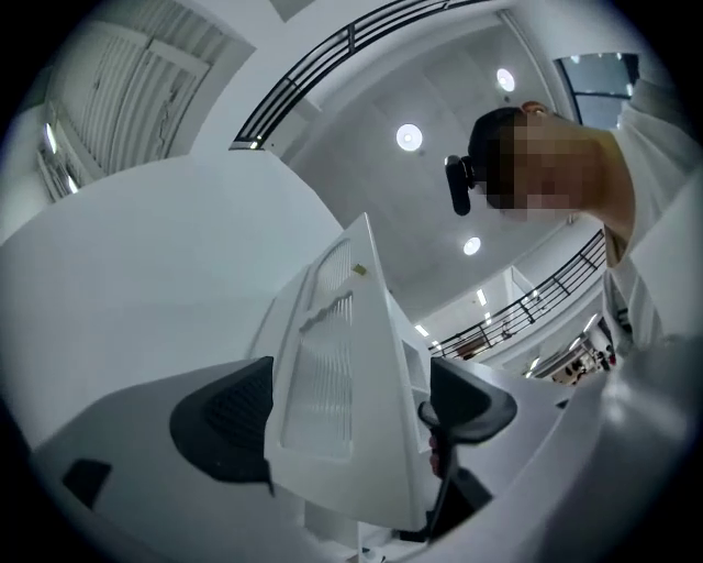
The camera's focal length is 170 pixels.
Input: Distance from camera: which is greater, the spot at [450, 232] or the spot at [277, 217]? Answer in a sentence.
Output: Between the spot at [450, 232] and the spot at [277, 217], the greater distance from the camera belongs to the spot at [450, 232].
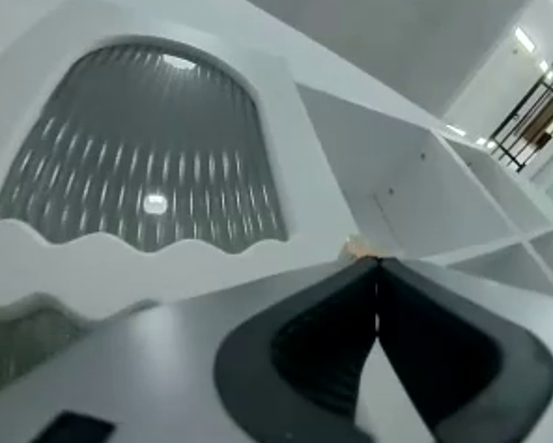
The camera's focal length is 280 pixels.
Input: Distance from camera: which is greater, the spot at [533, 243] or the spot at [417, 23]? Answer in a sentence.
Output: Between the spot at [533, 243] and the spot at [417, 23], the greater distance from the camera belongs to the spot at [417, 23].
